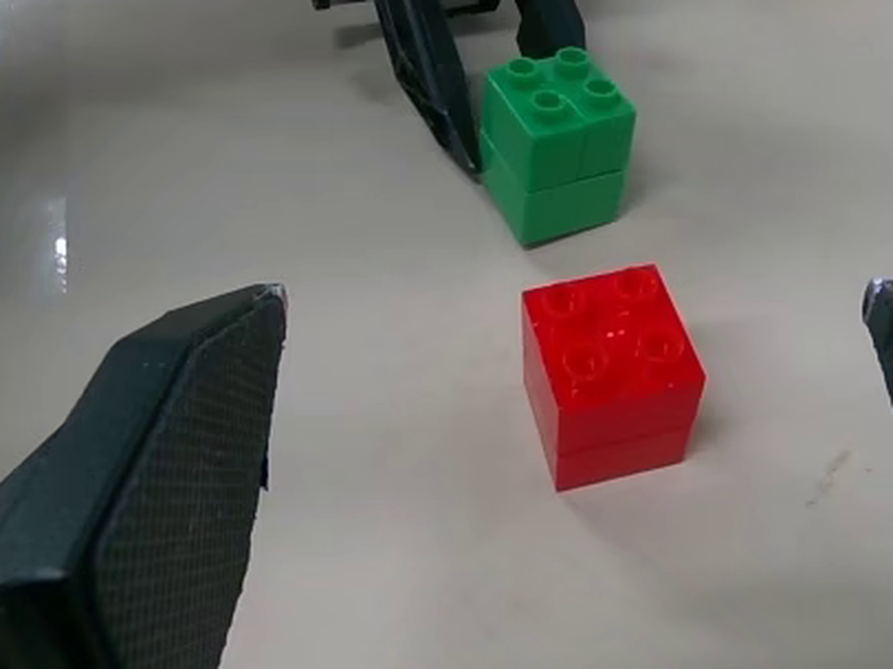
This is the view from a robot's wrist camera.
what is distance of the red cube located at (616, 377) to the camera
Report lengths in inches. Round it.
7 inches
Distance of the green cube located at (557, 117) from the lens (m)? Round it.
0.22 metres
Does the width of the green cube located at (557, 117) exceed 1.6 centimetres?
yes
